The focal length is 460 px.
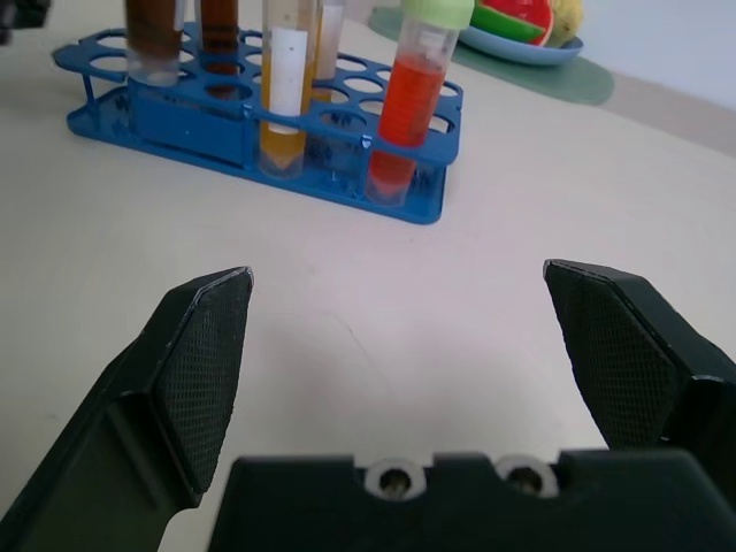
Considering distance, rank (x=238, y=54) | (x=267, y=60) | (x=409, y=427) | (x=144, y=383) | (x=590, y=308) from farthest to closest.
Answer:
1. (x=238, y=54)
2. (x=267, y=60)
3. (x=409, y=427)
4. (x=590, y=308)
5. (x=144, y=383)

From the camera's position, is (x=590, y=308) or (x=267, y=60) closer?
(x=590, y=308)

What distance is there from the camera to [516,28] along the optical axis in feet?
1.711

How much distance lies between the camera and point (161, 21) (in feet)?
0.770

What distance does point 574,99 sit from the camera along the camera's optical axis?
51.1cm

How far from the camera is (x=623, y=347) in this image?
73 mm

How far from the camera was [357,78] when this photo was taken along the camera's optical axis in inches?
12.78

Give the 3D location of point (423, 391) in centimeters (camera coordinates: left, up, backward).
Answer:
(-2.5, -4.8, -19.0)

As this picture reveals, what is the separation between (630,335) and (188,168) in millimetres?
263

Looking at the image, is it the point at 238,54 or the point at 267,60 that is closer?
the point at 267,60

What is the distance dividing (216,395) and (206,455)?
10 mm

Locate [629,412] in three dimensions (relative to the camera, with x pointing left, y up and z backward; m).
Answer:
(-0.042, -0.022, -0.072)

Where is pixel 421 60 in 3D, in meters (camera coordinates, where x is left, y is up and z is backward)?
(-0.029, 0.109, -0.228)

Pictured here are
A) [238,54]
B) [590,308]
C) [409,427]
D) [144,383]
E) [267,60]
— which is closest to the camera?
[144,383]

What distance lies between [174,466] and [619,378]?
0.071 m

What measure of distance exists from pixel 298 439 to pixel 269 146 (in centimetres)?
17.5

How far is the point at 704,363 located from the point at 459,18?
0.664 ft

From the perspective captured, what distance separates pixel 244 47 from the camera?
31.7 cm

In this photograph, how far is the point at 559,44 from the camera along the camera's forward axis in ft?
1.912

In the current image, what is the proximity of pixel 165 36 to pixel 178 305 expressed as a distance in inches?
8.89

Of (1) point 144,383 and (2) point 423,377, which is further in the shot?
(2) point 423,377

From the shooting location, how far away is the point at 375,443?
16.9cm

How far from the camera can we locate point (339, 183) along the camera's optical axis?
11.17 inches
